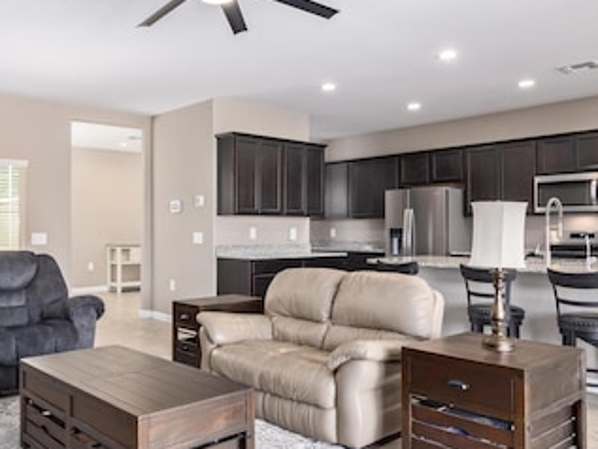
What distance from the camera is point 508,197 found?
23.7 feet

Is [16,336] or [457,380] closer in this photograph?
[457,380]

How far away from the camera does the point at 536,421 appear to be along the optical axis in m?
2.60

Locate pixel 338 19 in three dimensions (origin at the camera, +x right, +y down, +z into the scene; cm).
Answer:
(26, -144, 410)

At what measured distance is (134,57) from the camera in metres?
4.75

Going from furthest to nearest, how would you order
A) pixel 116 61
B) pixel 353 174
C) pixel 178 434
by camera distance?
pixel 353 174 > pixel 116 61 > pixel 178 434

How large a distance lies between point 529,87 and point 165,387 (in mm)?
5235

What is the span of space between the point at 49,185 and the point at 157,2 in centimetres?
335

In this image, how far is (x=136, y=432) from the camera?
209 cm

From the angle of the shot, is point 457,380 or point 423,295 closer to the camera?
point 457,380

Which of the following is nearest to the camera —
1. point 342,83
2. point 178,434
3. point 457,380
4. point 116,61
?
point 178,434

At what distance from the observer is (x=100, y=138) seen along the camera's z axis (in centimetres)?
908

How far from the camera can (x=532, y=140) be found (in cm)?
696

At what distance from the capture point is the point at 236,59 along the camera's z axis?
194 inches

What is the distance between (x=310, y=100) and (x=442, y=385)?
4.56 meters

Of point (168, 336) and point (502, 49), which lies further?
point (168, 336)

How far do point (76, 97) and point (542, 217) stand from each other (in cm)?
554

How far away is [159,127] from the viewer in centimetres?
720

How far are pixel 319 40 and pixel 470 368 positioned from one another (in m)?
2.88

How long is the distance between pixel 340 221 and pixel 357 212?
2.24ft

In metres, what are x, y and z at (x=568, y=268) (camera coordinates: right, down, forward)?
(1.91, 0.32, 4.38)

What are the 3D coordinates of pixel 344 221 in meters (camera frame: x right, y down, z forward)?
(0.68, -0.04, 9.31)

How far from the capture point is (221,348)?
361 cm
